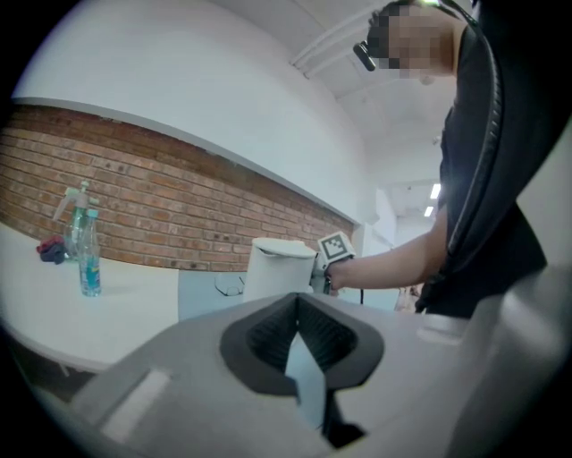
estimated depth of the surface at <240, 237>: 84 centimetres
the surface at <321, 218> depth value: 146 centimetres
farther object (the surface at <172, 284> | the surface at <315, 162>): the surface at <315, 162>
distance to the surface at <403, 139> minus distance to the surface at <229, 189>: 84 centimetres
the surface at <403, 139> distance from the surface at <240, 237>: 283 centimetres
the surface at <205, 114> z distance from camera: 54 centimetres
